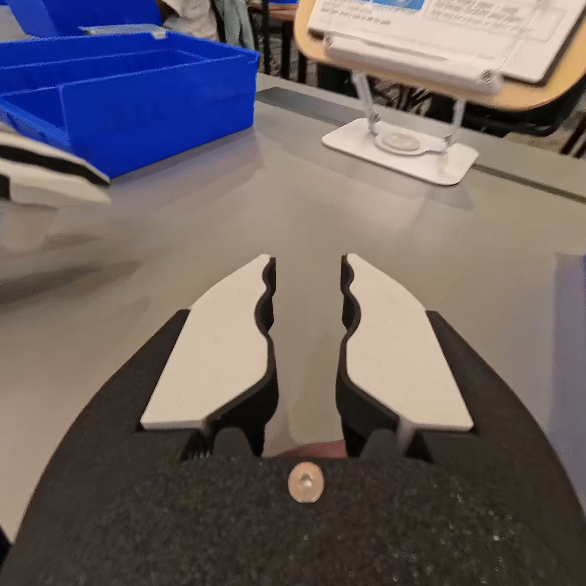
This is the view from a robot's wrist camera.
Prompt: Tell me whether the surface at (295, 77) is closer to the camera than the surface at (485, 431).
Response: No

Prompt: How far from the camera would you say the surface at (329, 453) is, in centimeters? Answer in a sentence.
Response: As far as I can tell, the surface at (329, 453) is 17.4 cm from the camera.

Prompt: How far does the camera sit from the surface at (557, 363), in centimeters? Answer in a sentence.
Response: The surface at (557, 363) is at a depth of 21.4 cm.

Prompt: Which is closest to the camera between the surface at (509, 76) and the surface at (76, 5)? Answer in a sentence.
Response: Between the surface at (509, 76) and the surface at (76, 5), the lens is nearest to the surface at (509, 76).

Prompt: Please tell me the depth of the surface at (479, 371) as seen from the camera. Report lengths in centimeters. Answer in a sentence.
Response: The z-distance from the camera to the surface at (479, 371) is 7.2 cm.

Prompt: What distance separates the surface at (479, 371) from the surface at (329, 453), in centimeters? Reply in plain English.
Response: Straight-line distance, the surface at (479, 371) to the surface at (329, 453): 12.8 cm.

